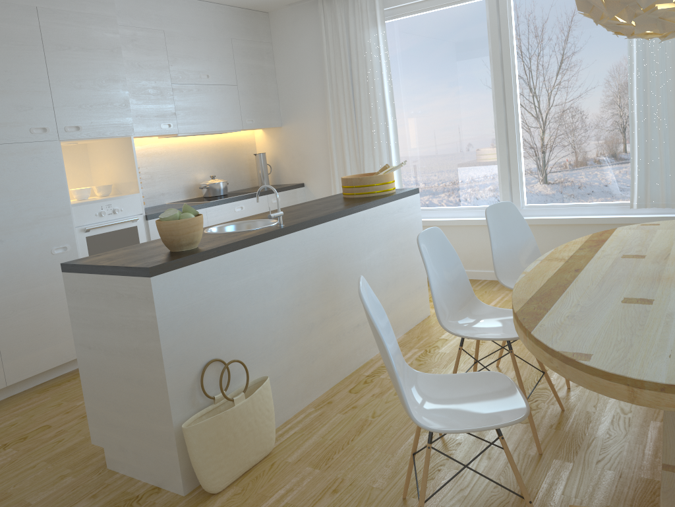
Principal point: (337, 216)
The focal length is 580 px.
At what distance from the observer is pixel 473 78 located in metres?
4.99

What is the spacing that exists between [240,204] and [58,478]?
297 cm

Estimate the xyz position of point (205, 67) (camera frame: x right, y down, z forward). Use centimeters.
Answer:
(-118, -133, 520)

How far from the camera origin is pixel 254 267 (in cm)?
274

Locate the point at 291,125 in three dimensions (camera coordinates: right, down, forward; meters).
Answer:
(-0.47, -0.94, 6.01)

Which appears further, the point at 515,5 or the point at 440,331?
the point at 515,5

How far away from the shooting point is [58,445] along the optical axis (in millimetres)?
2921

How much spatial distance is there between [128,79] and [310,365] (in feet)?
9.10

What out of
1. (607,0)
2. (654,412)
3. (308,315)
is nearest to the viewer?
(607,0)

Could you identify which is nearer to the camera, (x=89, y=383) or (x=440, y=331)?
(x=89, y=383)

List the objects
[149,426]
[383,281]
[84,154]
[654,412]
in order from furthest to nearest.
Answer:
[84,154] > [383,281] > [654,412] > [149,426]

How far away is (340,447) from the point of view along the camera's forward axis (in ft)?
8.55

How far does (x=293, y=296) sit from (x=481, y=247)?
2607 mm

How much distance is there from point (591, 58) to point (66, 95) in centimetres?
382

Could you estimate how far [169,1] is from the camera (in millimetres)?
4876

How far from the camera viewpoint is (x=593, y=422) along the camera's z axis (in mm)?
2582

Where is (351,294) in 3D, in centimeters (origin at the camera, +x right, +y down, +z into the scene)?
(8, 46, 343)

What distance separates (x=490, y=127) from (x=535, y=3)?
3.35 feet

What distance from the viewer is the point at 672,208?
4.31 m

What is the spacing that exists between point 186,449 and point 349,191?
83.4 inches

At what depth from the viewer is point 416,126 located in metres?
5.35

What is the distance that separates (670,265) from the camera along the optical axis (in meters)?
2.28

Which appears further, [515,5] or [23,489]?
[515,5]
